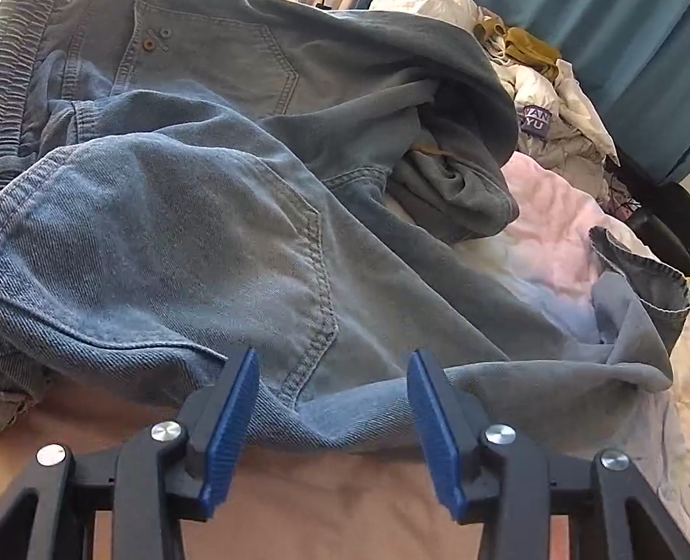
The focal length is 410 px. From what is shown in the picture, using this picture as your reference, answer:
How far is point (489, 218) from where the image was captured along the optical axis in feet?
1.096

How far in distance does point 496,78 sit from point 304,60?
190 mm

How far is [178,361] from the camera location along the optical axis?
0.401ft

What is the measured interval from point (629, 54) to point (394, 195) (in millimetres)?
1565

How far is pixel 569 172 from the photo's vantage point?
3.383 ft

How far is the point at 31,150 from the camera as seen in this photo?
0.609ft

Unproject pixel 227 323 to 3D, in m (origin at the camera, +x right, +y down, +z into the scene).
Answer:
(-0.048, 0.018, 0.161)

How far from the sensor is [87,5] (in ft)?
0.722

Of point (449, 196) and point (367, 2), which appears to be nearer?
point (449, 196)

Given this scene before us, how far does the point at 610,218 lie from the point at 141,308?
75.9cm

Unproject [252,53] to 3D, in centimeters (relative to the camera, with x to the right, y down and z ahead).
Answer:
(-8.4, -20.9, 32.6)

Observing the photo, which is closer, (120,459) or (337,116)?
(120,459)

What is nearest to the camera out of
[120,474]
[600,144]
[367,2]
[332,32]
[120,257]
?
[120,474]

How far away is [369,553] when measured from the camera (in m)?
0.178

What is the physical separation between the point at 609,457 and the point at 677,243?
1350 millimetres

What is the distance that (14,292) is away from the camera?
0.092m

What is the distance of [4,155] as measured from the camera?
0.562ft

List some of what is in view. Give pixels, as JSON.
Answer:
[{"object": "loose hem", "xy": [643, 286]}]
